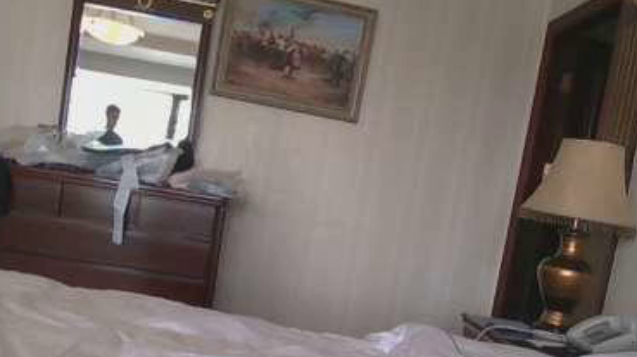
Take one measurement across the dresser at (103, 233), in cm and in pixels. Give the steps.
True span ≈ 102.0 cm
Endpoints: (4, 217), (220, 253)
Span in the image = √((220 − 4)² + (253 − 217)²) = 219 px
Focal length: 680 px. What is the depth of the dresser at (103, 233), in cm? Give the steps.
Depth = focal length × true span ÷ span in the image = 680 × 102.0 ÷ 219 = 316.7 cm
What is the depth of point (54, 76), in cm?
354.7
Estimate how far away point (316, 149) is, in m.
3.751
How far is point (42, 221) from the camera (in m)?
3.166
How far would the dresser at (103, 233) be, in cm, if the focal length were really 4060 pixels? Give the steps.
Depth = focal length × true span ÷ span in the image = 4060 × 102.0 ÷ 219 = 1891.0 cm
